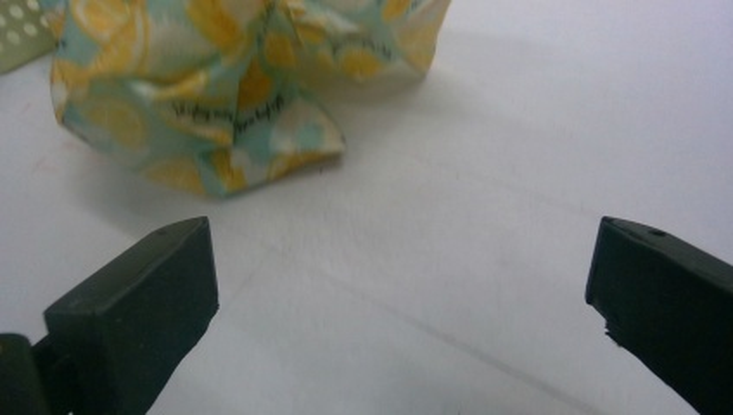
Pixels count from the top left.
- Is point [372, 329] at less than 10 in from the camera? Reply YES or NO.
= YES
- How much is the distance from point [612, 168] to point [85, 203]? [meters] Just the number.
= 0.320
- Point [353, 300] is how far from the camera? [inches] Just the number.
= 7.0
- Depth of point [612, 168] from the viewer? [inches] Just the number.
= 8.6
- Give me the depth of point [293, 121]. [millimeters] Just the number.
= 227
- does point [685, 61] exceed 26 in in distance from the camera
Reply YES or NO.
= NO
